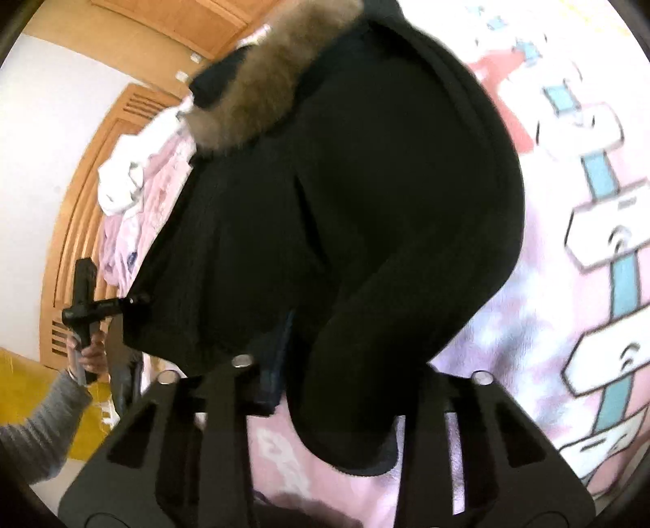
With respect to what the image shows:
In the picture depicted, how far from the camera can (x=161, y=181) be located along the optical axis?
884 mm

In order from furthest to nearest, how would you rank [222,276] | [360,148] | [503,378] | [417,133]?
[222,276], [360,148], [417,133], [503,378]

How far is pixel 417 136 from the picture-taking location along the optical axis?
0.461 feet

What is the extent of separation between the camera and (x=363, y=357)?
96mm

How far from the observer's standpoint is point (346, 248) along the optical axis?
0.519ft

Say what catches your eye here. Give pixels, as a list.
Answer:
- grey sleeve [41, 427]
- wooden louvred door [81, 211]

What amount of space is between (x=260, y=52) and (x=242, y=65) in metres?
0.03

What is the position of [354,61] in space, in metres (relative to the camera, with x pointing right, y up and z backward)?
(0.031, 0.201, -0.204)

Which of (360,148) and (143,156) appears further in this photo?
(143,156)

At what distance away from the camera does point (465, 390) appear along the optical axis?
0.07m

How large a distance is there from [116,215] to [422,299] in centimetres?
128.1

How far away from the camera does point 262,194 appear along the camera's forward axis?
228 mm

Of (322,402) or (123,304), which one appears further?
(123,304)

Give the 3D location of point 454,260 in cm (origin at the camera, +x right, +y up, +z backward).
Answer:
(5.6, -0.3, -9.8)

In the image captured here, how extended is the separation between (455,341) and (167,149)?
1.23 metres

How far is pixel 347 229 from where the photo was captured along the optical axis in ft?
0.53

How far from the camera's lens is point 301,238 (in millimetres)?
183

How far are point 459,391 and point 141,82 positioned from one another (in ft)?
6.79
